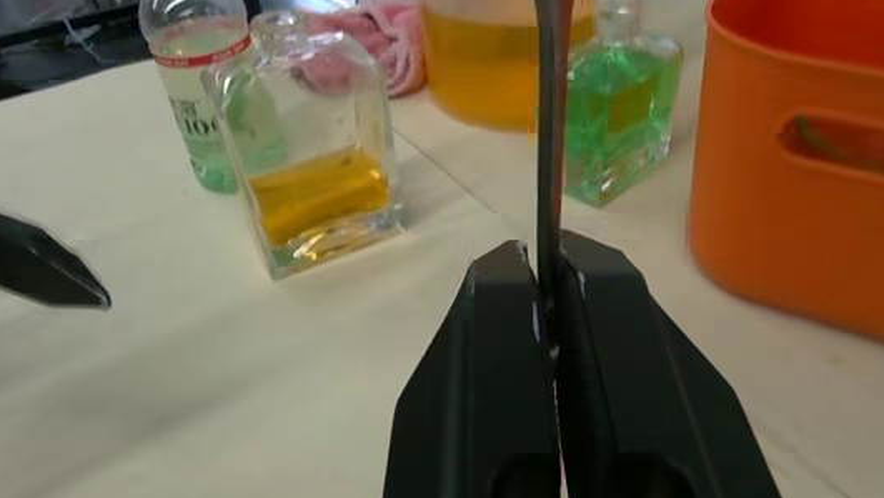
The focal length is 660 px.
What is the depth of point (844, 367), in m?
0.318
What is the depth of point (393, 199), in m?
0.406
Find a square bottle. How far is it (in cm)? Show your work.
Position in the image: (312, 147)
Endpoints: (269, 15), (353, 250)
Apparent size = √((353 − 269)² + (250 − 15)²) = 250 px
True size ≈ 14.5 cm
Distance = focal length × true size ÷ apparent size = 660 × 14.5 ÷ 250 = 38.3 cm
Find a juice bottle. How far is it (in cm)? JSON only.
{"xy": [193, 55], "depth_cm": 40.7}
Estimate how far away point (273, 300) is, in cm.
37.5
